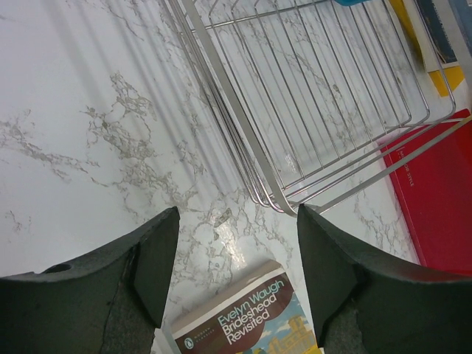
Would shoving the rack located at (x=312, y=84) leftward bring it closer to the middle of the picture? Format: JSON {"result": "yes"}
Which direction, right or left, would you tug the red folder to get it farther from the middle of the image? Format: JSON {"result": "right"}
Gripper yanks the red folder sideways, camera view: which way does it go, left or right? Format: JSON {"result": "left"}
